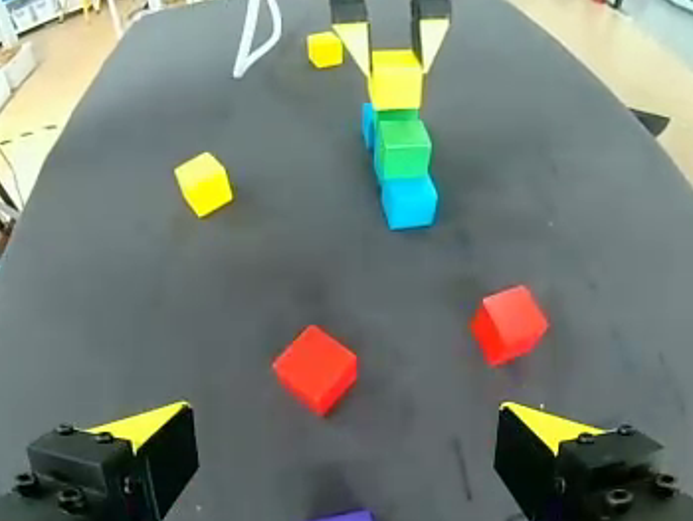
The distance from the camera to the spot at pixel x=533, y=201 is 1.0ft.
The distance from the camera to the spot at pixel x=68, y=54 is 7.9ft.
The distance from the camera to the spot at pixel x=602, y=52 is 7.4ft.
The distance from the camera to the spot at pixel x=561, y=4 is 9.3ft.
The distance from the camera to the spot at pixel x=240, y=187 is 1.0ft.
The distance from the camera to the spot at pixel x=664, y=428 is 0.6ft.
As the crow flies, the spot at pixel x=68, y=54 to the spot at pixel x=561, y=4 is 13.5ft.
